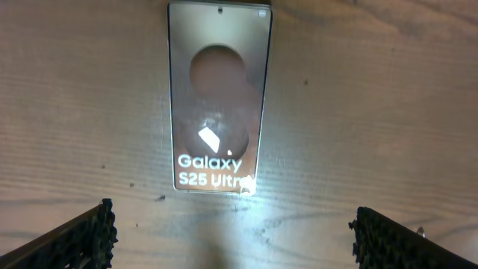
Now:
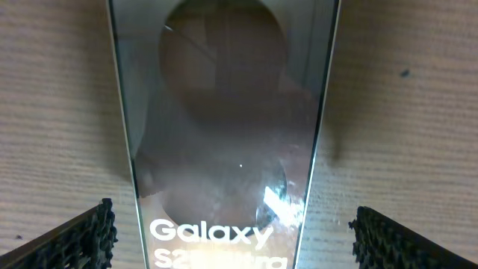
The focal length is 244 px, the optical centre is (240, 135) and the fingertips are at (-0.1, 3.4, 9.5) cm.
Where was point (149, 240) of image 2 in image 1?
[177, 167]
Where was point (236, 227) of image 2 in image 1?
[223, 159]
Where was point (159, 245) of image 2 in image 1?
[182, 170]
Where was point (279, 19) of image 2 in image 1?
[242, 57]
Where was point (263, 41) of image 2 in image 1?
[235, 68]
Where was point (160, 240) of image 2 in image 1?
[182, 167]
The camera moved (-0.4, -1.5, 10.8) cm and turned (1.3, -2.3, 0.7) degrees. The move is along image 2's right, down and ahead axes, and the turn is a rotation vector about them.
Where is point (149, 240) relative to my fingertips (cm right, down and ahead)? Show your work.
Match in image 1: (177, 167)
Lens distortion: small
With the camera's turn undone = (177, 167) rotated by (-1.3, 2.3, -0.7) degrees = (188, 173)
Parallax in y = 173 − 240 = -67 px
Pixels from centre = 173 − 135 = 38 px
Depth = (focal length × move down − pixels from centre × move ahead) ÷ parallax = (244 × (-1.5) − 38 × 10.8) ÷ (-67) = (-366 − 410.4) ÷ (-67) = -776.4 ÷ (-67) = 11.6 cm
Right of the camera = (x − centre x) × depth ÷ focal length = (149 − 240) × 11.6 ÷ 244 = -4.3 cm
Down from the camera = (y − centre y) × depth ÷ focal length = (240 − 135) × 11.6 ÷ 244 = 5.0 cm
Offset = (right, down, depth) − fingertips = (-4.3, 5.0, 11.6) − (-0.1, 3.4, 9.5) = (-4.2, 1.6, 2.1) cm
Would the fingertips close on that exact spot? no
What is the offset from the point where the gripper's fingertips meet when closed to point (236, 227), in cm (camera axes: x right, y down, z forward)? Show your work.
Match in image 1: (223, 159)
Lens distortion: small
With the camera's turn undone = (223, 159) rotated by (-1.3, 2.3, -0.7) degrees = (233, 165)
Parallax in y = 165 − 227 = -62 px
Pixels from centre = 165 − 135 = 30 px
Depth = (focal length × move down − pixels from centre × move ahead) ÷ parallax = (244 × (-1.5) − 30 × 10.8) ÷ (-62) = (-366 − 324) ÷ (-62) = -690 ÷ (-62) = 11.1 cm
Right of the camera = (x − centre x) × depth ÷ focal length = (236 − 240) × 11.1 ÷ 244 = -0.2 cm
Down from the camera = (y − centre y) × depth ÷ focal length = (227 − 135) × 11.1 ÷ 244 = 4.2 cm
Offset = (right, down, depth) − fingertips = (-0.2, 4.2, 11.1) − (-0.1, 3.4, 9.5) = (-0.1, 0.8, 1.6) cm
Would the fingertips close on that exact spot? maybe
